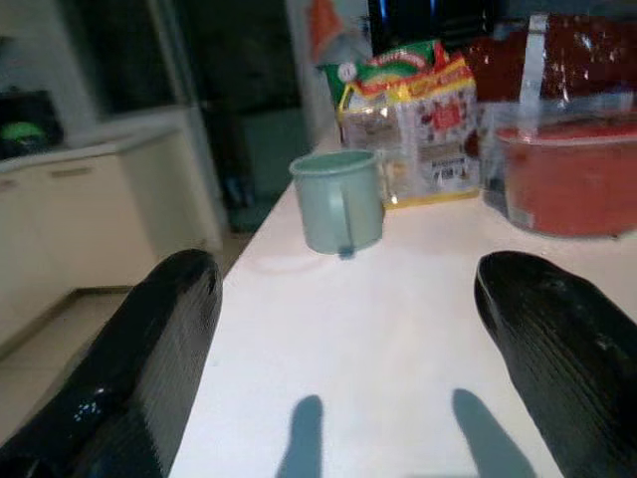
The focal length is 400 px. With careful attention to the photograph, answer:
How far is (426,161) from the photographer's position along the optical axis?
1.398 ft

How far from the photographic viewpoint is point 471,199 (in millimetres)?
435

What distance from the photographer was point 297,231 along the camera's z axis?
439 mm

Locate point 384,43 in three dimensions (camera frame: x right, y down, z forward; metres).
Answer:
(0.087, -0.255, 0.534)

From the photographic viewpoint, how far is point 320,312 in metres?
0.287

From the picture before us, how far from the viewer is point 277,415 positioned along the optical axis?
0.205 m

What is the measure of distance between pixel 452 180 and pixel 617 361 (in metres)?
0.396

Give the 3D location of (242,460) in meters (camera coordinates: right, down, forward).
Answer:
(-0.035, 0.104, 0.183)

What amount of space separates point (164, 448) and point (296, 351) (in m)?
0.188

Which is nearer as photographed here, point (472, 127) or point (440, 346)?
point (440, 346)

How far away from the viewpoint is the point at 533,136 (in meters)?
0.318

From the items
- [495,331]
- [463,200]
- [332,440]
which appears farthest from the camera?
[463,200]

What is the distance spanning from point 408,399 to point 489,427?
0.126ft

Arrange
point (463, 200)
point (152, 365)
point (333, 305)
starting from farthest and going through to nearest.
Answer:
point (463, 200) > point (333, 305) > point (152, 365)

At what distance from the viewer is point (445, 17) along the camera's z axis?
49.9 centimetres

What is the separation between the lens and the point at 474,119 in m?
0.408

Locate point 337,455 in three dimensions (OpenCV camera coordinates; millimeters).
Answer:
(8, 98, 178)

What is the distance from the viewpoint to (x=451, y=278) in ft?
0.982

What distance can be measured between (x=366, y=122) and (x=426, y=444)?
1.049 ft

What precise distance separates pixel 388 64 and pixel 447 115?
0.416ft

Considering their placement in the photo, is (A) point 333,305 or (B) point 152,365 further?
(A) point 333,305
